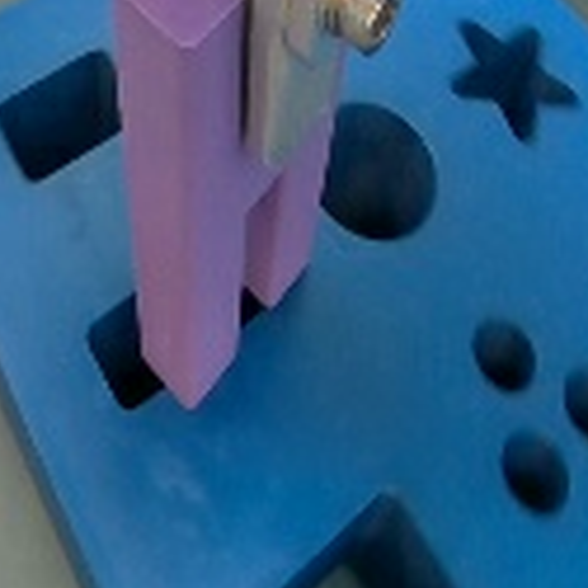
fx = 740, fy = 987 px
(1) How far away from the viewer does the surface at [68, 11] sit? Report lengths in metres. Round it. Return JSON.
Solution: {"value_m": 0.25}
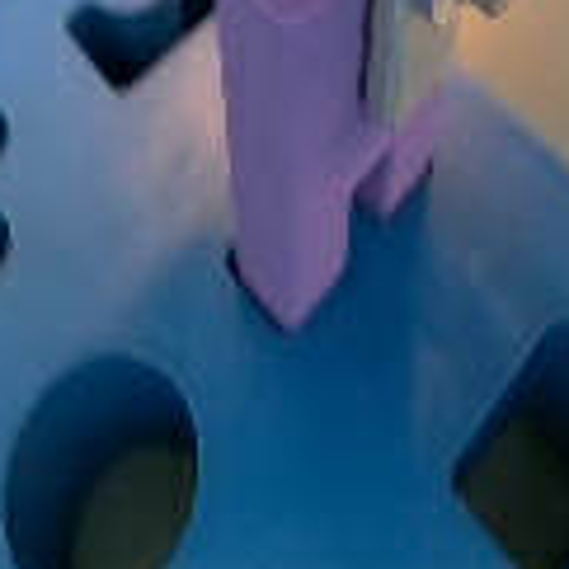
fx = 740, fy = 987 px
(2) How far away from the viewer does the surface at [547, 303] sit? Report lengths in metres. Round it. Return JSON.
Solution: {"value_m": 0.18}
